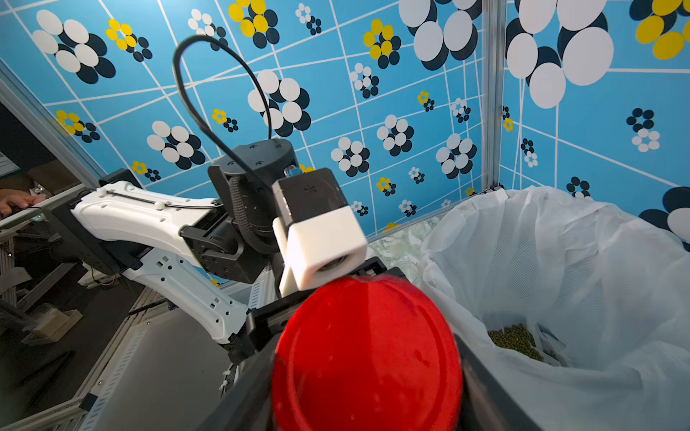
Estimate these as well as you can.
Tell me the distance between the camera and the spot at pixel column 237, row 167.
A: 80.5 cm B: 8.9 cm C: 18.5 cm D: 38.6 cm
-> C
Looking at this photo, what's the depth of the bag at pixel column 559, row 261?
A: 16.6 cm B: 34.4 cm C: 71.2 cm
-> B
what depth is the spot at pixel column 323, row 69 at
A: 34.4 cm B: 55.5 cm C: 89.4 cm
-> B
Depth-wise, the spot at pixel column 537, row 73 or the spot at pixel column 345, row 231: which comes first?
A: the spot at pixel column 537, row 73 B: the spot at pixel column 345, row 231
-> B
For this image, determine the depth of the spot at pixel column 509, row 390.
A: 145.6 cm B: 76.6 cm C: 21.2 cm D: 40.3 cm
-> C
how far is it the bag at pixel column 559, row 261 to the spot at pixel column 345, row 231
A: 38.2 cm B: 18.0 cm C: 81.4 cm
-> A
